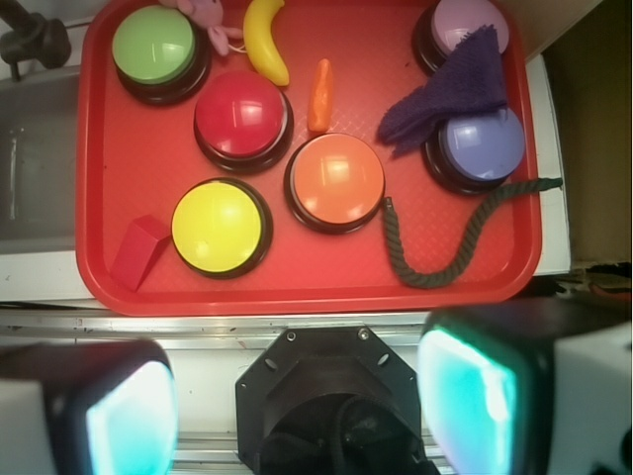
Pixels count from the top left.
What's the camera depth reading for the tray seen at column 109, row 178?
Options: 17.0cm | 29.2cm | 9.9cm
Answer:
29.2cm
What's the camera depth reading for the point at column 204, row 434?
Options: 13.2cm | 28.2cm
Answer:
28.2cm
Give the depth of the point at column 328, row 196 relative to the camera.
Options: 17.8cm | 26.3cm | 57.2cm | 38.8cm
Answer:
26.3cm
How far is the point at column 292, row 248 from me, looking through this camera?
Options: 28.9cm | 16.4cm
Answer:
28.9cm
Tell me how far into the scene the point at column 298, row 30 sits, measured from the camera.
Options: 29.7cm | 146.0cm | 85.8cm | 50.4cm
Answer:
29.7cm
